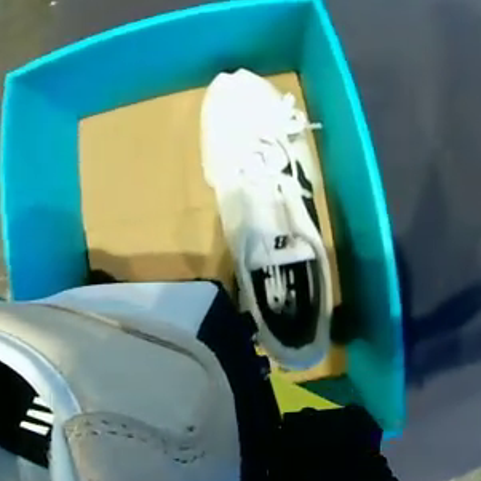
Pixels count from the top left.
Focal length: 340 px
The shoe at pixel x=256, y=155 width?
~7.7 centimetres.
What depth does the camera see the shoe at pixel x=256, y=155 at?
~27.5 centimetres.
